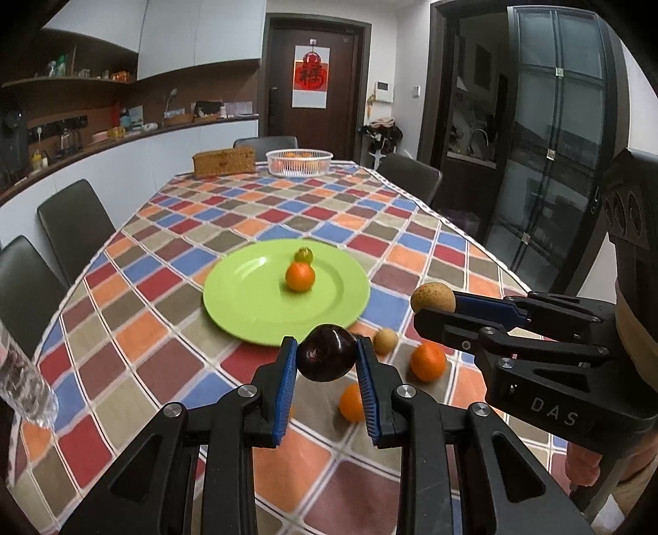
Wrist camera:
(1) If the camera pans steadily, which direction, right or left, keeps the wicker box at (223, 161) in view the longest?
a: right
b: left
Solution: b
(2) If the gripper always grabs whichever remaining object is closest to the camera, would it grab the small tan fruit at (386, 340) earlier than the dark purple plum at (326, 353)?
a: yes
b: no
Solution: b
